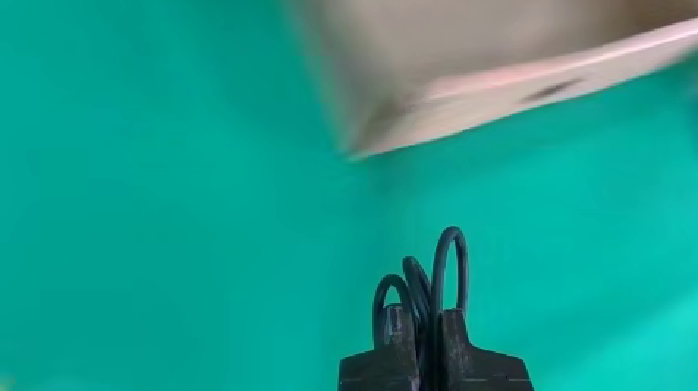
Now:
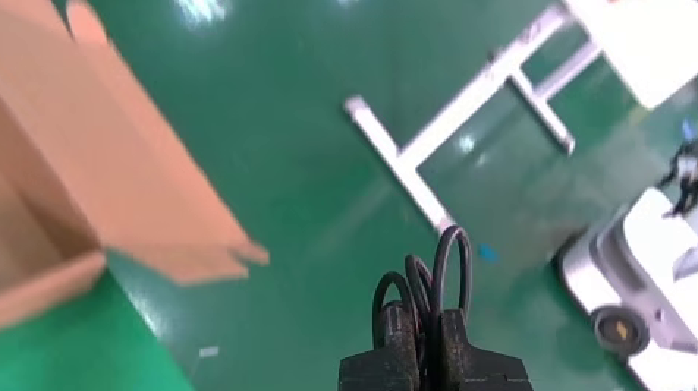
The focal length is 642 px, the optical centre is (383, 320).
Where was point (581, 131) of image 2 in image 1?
out of view
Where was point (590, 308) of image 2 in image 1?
out of view
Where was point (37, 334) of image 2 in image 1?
[593, 114]
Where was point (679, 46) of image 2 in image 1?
out of view
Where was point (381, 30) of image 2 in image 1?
out of view
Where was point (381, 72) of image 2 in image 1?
out of view
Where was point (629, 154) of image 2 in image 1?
out of view
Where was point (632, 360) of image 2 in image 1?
out of view
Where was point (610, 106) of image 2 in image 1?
out of view
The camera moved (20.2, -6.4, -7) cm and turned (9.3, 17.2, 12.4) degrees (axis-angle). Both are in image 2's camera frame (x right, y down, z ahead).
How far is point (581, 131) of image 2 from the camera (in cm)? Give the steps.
In image 1: out of view, so can't triangulate
Estimated depth: about 255.8 cm
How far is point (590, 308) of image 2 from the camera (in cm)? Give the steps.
In image 1: out of view, so can't triangulate
Estimated depth: about 194.5 cm
